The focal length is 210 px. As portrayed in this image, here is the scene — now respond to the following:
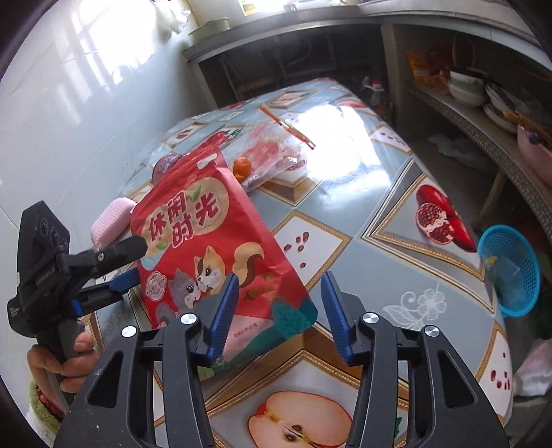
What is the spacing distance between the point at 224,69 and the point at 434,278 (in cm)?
162.2

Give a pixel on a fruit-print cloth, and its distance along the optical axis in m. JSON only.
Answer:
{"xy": [380, 206], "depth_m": 0.175}

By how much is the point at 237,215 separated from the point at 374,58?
1.516m

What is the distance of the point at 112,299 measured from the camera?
0.171 meters

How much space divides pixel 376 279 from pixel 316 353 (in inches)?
2.62

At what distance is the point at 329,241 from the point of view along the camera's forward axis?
17.2 cm

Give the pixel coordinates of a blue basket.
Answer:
(511, 272)

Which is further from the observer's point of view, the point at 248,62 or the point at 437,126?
the point at 248,62

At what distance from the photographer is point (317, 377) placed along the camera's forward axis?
10.9cm

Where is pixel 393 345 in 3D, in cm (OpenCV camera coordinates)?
(3.9, 4.2, 5.9)

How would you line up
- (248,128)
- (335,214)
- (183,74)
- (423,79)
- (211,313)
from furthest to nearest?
(183,74), (423,79), (248,128), (335,214), (211,313)

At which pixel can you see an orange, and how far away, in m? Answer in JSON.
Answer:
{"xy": [242, 165], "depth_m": 0.237}

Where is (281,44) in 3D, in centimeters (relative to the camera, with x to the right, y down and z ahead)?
(-0.5, -111.6, 94.5)

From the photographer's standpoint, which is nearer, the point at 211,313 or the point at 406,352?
the point at 406,352

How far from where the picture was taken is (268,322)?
11.8 centimetres

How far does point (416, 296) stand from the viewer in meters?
0.119

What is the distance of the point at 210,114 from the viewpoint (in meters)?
0.580

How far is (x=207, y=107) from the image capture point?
3.238 ft

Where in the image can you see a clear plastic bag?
[276,151]

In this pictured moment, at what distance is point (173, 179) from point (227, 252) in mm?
111

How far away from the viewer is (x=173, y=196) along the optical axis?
0.601 ft
